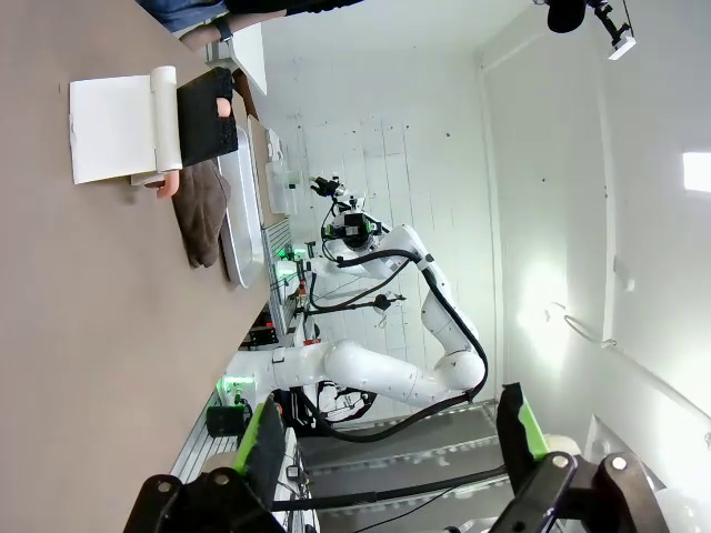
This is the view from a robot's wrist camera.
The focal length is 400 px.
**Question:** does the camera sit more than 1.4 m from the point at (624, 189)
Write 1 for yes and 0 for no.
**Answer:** 1

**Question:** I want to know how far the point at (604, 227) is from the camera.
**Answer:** Roughly 2.14 m.

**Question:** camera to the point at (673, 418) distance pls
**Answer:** Roughly 1.52 m.

